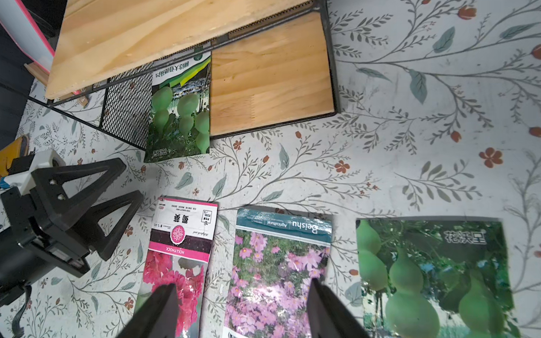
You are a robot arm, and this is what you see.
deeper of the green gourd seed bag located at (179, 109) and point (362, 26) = green gourd seed bag located at (179, 109)
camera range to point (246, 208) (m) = 0.312
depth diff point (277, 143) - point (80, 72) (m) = 0.103
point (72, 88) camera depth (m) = 0.225
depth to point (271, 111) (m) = 0.322
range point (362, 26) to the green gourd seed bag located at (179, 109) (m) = 0.277
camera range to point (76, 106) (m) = 0.496
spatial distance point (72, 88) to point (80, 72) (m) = 0.018
